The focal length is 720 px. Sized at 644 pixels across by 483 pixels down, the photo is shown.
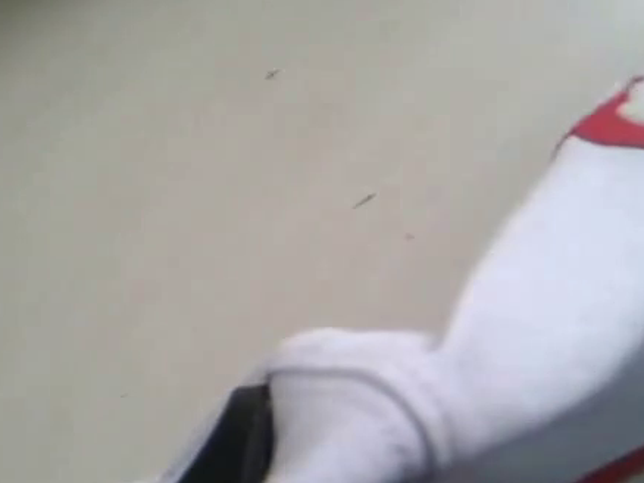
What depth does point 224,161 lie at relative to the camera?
0.409 m

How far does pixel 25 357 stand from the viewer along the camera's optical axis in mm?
377

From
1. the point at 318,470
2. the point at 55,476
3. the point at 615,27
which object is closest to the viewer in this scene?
the point at 318,470

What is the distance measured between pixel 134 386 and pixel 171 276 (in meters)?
0.060

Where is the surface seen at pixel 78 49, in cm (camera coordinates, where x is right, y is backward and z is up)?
(-15.8, -46.5, 12.5)

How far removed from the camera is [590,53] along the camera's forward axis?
41.4cm

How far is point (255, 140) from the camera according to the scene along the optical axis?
0.413 m

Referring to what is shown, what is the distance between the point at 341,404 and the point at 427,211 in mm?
290

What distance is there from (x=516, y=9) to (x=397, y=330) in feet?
0.688

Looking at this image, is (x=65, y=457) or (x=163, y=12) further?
(x=163, y=12)

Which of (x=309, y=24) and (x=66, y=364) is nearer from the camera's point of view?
(x=66, y=364)

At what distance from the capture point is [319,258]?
375mm

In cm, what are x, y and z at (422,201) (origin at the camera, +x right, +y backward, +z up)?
(5.3, -38.6, 2.1)

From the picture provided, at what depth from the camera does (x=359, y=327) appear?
1.180 ft

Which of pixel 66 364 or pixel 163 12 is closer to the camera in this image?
pixel 66 364

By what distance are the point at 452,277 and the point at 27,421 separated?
0.227m

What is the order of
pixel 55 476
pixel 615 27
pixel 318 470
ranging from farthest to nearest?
pixel 615 27 → pixel 55 476 → pixel 318 470

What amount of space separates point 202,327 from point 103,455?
0.078 metres

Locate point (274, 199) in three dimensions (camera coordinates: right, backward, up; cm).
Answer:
(-2.6, -39.3, 2.3)

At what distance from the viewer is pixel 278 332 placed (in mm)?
362

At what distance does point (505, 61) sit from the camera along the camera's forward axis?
0.419 metres

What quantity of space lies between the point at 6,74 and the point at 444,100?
28.0 cm

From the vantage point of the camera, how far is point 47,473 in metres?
0.348
